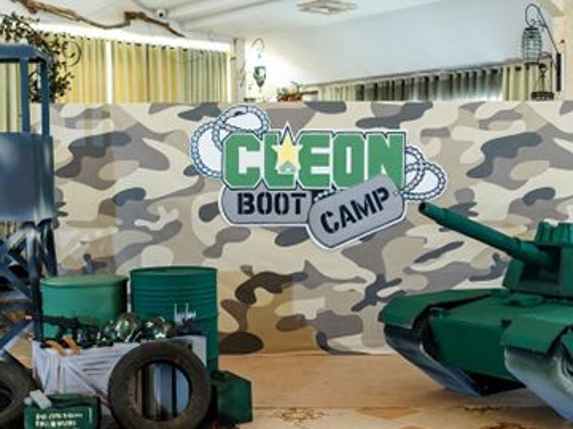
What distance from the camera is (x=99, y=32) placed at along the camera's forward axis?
32.5ft

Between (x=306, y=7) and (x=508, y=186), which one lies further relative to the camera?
(x=306, y=7)

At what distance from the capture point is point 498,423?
4.79 m

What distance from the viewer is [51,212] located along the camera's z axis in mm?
5595

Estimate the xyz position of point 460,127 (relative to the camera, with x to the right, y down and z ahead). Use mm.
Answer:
(1223, -608, 6653)

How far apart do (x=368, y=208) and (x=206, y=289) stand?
1671mm

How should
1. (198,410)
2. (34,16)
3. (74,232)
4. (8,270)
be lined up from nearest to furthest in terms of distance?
(198,410) → (8,270) → (74,232) → (34,16)

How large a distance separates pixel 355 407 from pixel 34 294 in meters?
1.92

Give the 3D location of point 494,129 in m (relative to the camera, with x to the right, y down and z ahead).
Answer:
(1.46, -0.60, 6.67)

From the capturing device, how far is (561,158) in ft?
22.0

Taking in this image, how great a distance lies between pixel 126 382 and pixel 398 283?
272cm

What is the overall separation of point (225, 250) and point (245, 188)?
0.45m

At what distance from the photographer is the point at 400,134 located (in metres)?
6.61

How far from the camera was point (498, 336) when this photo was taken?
4.73 meters

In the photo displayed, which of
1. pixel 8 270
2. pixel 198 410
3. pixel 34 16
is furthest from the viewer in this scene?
pixel 34 16

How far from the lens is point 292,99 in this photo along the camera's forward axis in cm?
841

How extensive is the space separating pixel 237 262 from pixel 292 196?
0.59m

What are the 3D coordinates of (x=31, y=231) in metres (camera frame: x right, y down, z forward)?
(-1.43, 0.09, 5.37)

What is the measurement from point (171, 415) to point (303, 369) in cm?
170

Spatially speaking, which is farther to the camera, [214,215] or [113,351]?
[214,215]

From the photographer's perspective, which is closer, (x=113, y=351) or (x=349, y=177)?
(x=113, y=351)

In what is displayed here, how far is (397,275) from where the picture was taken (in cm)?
661

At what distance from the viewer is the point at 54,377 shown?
15.0 ft
